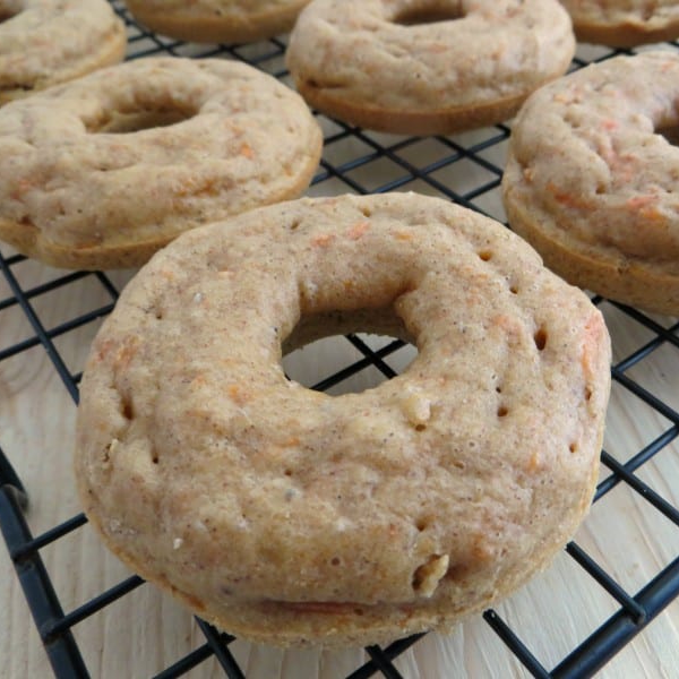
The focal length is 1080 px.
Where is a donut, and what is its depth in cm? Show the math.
Pixel: (346, 461)
Endpoints: (75, 456), (604, 384)
Span in pixels = √((604 - 75)² + (456 - 384)²) = 534 px
True span ≈ 7.8 cm
Depth = focal length × true span / span in pixels = 1080 × 7.8 / 534 = 15.8 cm
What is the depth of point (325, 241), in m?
0.184
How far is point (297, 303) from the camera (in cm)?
18.0
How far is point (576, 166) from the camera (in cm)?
20.1
